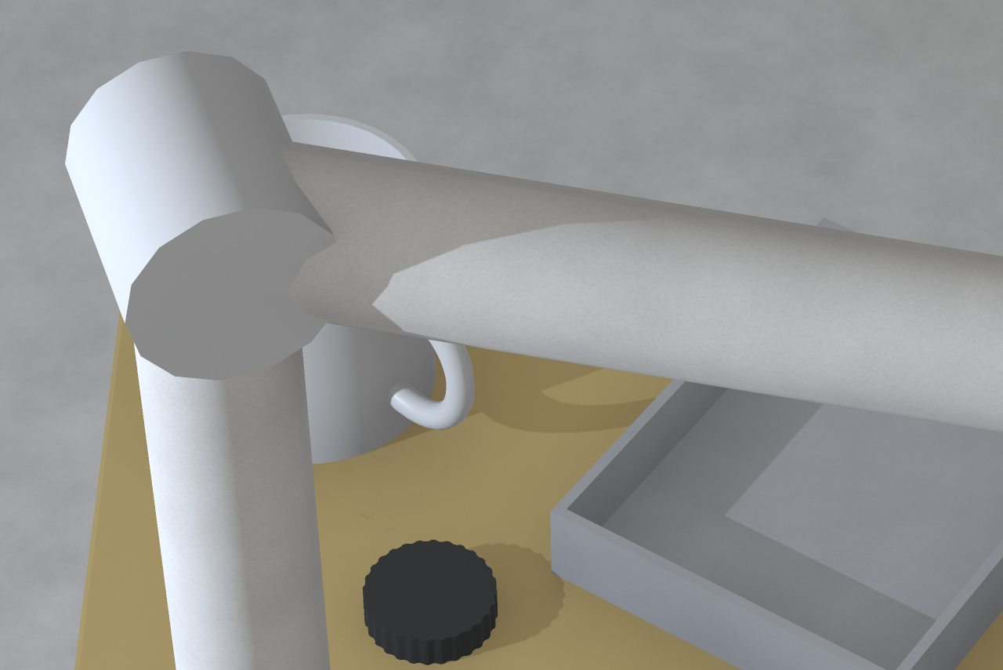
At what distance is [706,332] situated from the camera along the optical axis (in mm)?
912

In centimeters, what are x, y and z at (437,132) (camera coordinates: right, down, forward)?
(-4.5, -14.4, 285.6)

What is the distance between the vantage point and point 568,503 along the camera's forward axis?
1367mm

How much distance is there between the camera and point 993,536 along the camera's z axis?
1391mm

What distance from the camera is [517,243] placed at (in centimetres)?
91.2

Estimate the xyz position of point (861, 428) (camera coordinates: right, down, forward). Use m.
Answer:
(0.128, 0.033, 1.428)

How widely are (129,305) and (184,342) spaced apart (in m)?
0.019

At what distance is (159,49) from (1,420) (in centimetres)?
38.2

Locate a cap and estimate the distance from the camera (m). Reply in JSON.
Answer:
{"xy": [430, 602], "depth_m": 1.362}

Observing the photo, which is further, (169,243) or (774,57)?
(774,57)

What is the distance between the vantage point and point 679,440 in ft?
4.676

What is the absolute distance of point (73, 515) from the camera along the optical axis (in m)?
2.601

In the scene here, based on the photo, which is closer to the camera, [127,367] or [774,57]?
[127,367]

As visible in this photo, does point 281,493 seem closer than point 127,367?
Yes

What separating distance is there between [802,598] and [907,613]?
0.118 ft

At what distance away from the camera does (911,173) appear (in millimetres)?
2816

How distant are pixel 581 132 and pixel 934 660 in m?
1.547

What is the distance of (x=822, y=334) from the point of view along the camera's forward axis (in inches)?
35.81
